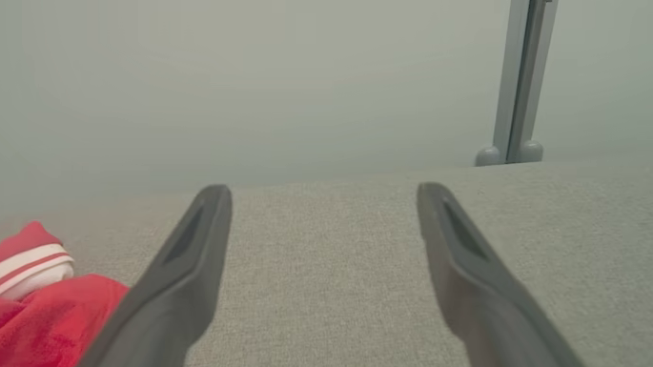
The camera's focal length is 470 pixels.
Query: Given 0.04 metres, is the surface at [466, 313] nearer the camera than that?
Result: No.
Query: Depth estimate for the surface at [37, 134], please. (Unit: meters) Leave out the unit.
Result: 0.681
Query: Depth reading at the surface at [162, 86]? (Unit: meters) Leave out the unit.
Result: 0.666
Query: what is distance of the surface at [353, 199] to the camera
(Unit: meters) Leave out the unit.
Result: 0.431
